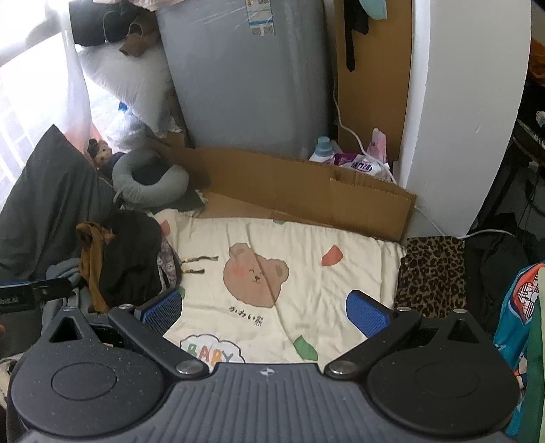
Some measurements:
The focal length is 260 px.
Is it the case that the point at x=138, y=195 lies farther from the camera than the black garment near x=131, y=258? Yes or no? yes
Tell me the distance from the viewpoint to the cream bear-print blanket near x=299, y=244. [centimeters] 80.8 cm
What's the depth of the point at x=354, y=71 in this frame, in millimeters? 739 mm
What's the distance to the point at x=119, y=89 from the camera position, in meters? 0.743 m
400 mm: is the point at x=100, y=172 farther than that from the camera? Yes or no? yes
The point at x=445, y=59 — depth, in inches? 14.0 in
